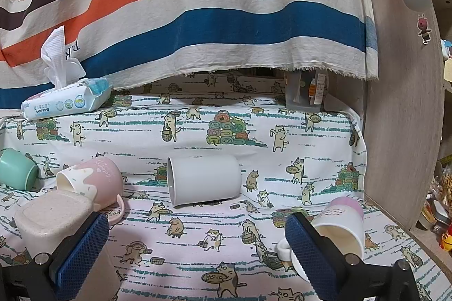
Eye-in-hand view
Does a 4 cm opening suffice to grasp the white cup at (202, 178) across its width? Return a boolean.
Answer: false
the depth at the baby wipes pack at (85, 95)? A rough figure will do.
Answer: approx. 37 cm
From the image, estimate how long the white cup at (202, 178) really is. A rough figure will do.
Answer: approx. 13 cm
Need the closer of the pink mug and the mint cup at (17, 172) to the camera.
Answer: the pink mug
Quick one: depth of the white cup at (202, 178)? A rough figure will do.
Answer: approx. 32 cm
